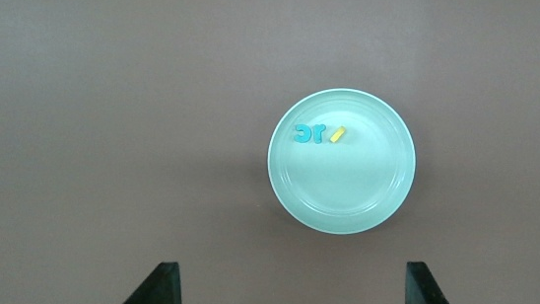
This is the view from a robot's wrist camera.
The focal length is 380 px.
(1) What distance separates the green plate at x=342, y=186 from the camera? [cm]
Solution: 53 centimetres
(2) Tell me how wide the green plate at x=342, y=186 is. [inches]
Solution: 8 inches
